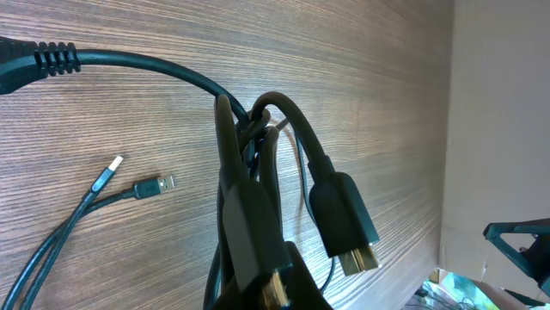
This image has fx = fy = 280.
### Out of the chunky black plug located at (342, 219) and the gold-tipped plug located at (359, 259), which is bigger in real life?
chunky black plug

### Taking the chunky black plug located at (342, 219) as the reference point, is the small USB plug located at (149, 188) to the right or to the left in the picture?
left

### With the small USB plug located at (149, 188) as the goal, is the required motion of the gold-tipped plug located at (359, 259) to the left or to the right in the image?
left

